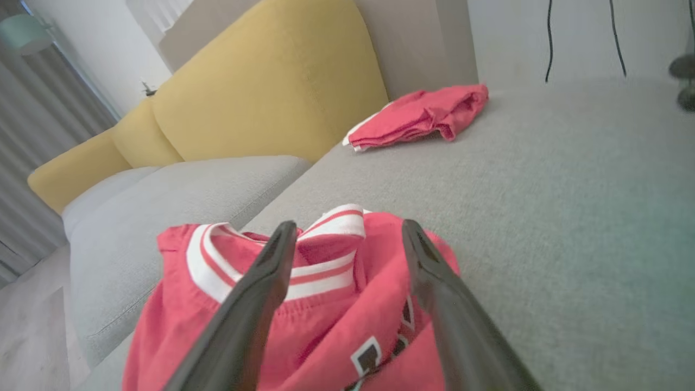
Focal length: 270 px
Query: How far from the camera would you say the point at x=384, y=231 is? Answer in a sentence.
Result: Judging by eye, the point at x=384, y=231 is 17.6 cm from the camera.
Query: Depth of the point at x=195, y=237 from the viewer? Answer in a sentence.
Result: The image puts the point at x=195, y=237 at a depth of 15.8 cm.
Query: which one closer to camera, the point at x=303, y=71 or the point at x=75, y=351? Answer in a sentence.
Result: Between the point at x=303, y=71 and the point at x=75, y=351, the lens is nearest to the point at x=303, y=71.
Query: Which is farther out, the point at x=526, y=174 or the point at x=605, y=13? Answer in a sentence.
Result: Of the point at x=526, y=174 and the point at x=605, y=13, the camera is farther from the point at x=605, y=13.
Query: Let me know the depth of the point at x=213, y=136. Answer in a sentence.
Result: Judging by eye, the point at x=213, y=136 is 100.2 cm from the camera.
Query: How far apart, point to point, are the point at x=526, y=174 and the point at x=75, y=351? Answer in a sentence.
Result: As the crow flies, the point at x=526, y=174 to the point at x=75, y=351 is 150.2 cm.
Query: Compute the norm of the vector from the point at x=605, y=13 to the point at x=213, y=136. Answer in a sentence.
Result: The 3D distance between the point at x=605, y=13 and the point at x=213, y=136 comes to 124.3 cm.
